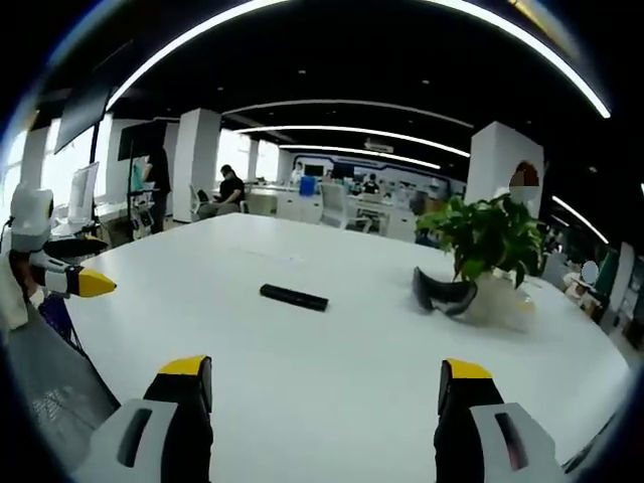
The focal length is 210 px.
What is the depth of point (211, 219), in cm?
107.2
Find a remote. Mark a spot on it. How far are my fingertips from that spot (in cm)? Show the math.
Where the fingertips would meet: pixel (341, 346), depth ~ 12.8 cm
Remote: pixel (295, 296), depth ~ 43.7 cm
Forward = object depth - fingertip depth = 43.7 - 12.8 = 30.9 cm
Right of the fingertips ~ -7.0 cm
Down from the fingertips ~ 2.1 cm
Distance = sqrt(forward**2 + right**2 + down**2) = sqrt(30.9**2 + (-7.0)**2 + 2.1**2) = 31.8 cm
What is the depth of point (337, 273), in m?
0.602
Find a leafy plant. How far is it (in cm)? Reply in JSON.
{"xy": [491, 235], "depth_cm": 36.4}
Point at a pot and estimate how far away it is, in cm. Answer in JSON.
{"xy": [495, 300], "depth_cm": 38.4}
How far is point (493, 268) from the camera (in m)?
0.368
